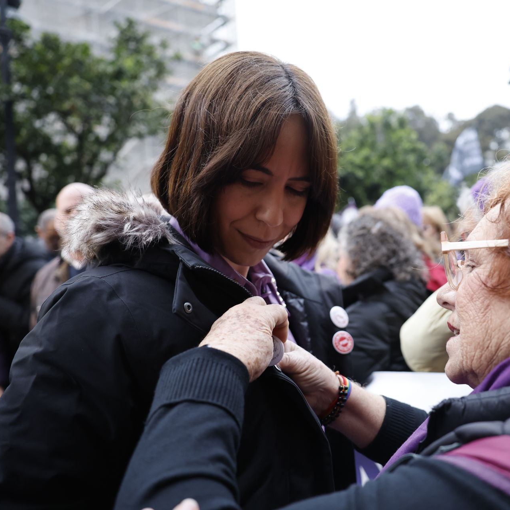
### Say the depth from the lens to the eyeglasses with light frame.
76.6 centimeters

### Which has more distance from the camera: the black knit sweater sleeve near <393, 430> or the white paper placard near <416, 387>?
The white paper placard

